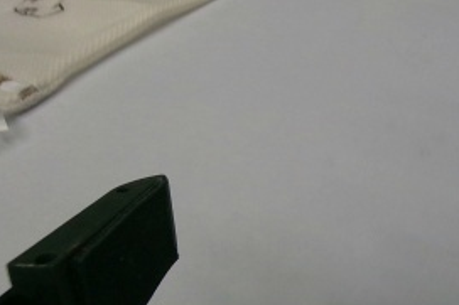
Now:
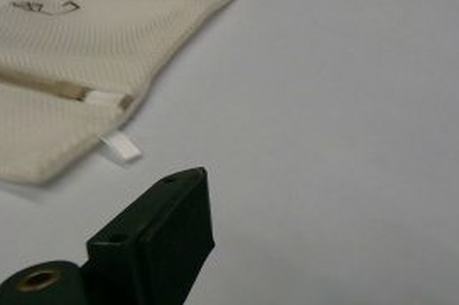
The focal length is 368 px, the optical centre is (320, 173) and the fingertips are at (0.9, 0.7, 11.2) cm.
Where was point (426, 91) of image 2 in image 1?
[378, 86]
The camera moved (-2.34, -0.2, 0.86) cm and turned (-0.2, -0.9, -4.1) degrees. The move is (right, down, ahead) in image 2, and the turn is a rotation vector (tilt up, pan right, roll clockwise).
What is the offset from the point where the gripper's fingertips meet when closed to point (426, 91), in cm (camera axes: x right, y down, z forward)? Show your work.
In image 1: (378, 86)
Lens distortion: small
Without the rotation = (378, 86) rotated by (0.2, 0.9, 4.1) degrees = (390, 89)
Shift in x = 390 - 426 = -36 px
Pixels from centre = 390 - 320 = 70 px
Depth = (focal length · move right - pixels from centre · move ahead) / shift = (368 · (-2.34) - 70 · 0.86) / (-36) = (-861.12 - 60.2) / (-36) = -921.32 / (-36) = 25.6 cm
Right of the camera = (x - centre x) · depth / focal length = (426 - 320) · 25.6 / 368 = 7.4 cm
Down from the camera = (y - centre y) · depth / focal length = (91 - 173) · 25.6 / 368 = -5.7 cm
From the fingertips = (right, down, depth) - fingertips = (7.4, -5.7, 25.6) - (0.9, 0.7, 11.2) = (6.5, -6.4, 14.4) cm
Between the fingers? no
